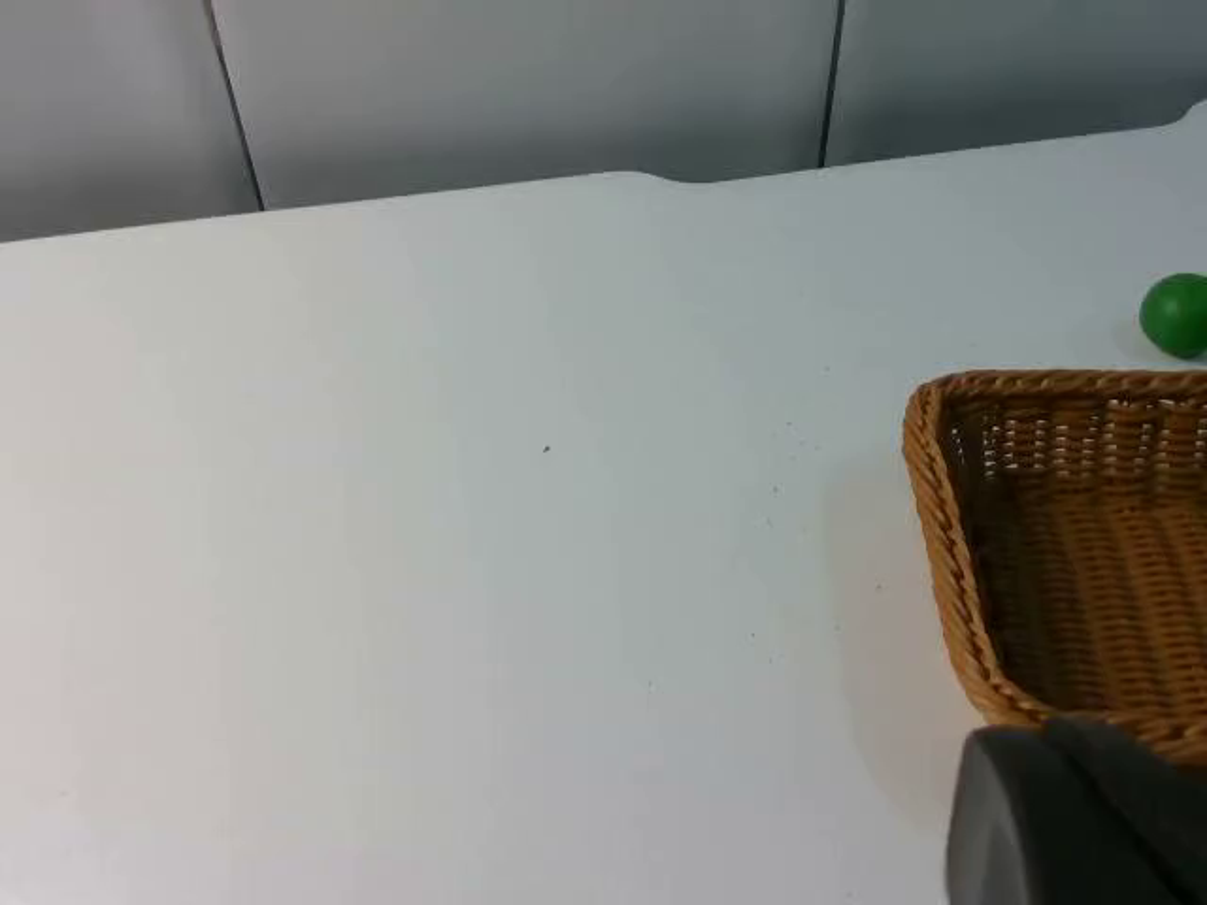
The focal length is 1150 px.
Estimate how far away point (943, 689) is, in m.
0.478
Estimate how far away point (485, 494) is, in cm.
57.1
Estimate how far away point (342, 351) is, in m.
0.659
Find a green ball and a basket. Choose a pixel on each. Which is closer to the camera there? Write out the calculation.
Green ball: pixel (1175, 302), depth ≈ 63.1 cm
Basket: pixel (1058, 479), depth ≈ 54.8 cm
Depths: 54.8 < 63.1
Answer: basket
